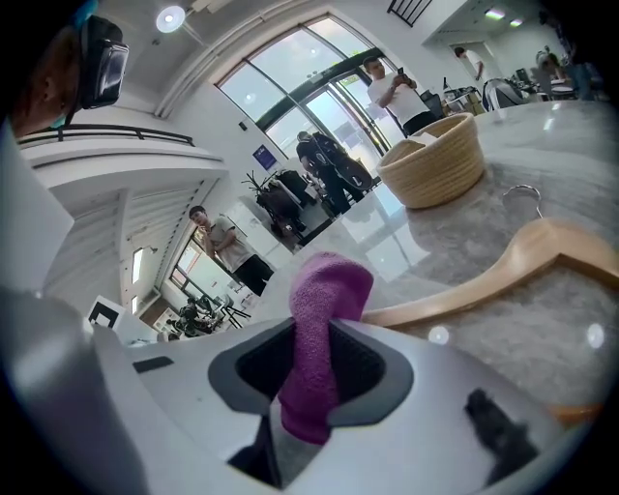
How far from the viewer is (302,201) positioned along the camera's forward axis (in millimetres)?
2754

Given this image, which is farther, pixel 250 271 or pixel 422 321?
pixel 250 271

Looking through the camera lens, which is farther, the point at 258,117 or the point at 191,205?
the point at 191,205

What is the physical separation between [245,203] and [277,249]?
1105mm

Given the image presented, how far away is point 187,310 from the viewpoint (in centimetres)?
273.9

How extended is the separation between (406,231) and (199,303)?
4.54m

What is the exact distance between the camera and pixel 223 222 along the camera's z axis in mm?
1449

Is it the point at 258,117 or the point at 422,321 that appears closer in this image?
the point at 422,321

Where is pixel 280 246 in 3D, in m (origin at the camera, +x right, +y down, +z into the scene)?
(-0.601, -0.009, 2.778)

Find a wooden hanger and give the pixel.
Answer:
[502,271]

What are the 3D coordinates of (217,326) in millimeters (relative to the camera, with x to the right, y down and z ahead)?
(-2470, 2077, 3132)

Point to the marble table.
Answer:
[551,338]

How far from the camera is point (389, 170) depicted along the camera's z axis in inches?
7.66

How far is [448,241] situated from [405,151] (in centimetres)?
22.2

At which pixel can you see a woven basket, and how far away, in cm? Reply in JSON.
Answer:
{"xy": [431, 160], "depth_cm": 14.4}

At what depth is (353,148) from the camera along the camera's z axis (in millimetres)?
2749

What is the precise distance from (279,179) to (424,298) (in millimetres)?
2851

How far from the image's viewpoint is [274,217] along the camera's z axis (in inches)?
97.29

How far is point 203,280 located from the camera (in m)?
3.57

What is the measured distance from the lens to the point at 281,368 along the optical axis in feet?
0.26
